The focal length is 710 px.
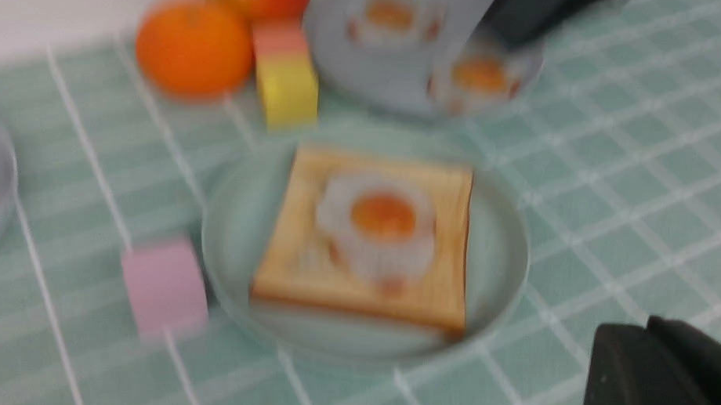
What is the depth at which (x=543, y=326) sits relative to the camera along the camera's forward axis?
0.399 metres

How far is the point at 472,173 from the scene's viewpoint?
1.511 feet

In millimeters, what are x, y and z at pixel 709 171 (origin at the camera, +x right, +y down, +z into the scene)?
(250, -22, 506)

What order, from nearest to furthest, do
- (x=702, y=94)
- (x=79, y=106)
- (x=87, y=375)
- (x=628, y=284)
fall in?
(x=87, y=375), (x=628, y=284), (x=79, y=106), (x=702, y=94)

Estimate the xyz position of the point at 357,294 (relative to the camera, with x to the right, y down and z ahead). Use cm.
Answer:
(-0.1, 4.9, 37.4)

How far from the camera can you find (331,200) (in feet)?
1.362

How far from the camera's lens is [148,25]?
1.571ft

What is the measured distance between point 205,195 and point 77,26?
7.83 inches

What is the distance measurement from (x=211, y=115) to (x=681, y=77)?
38.4cm

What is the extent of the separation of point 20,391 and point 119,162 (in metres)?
0.163

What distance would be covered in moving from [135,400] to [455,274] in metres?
0.175

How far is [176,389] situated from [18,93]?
268 millimetres

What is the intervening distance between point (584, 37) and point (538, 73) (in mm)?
87

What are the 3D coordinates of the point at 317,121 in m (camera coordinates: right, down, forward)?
(-0.030, -0.058, 0.501)

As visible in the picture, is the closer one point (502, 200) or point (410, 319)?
point (410, 319)

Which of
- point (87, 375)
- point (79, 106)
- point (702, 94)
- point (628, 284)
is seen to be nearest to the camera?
point (87, 375)

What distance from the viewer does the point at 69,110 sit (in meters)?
0.492

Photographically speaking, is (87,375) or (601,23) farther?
(601,23)

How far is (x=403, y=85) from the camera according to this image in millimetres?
535

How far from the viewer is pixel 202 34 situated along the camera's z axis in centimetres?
47.5

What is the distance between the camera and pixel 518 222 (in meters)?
0.444

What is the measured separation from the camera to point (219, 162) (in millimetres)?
465

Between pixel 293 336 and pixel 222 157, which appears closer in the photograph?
pixel 293 336
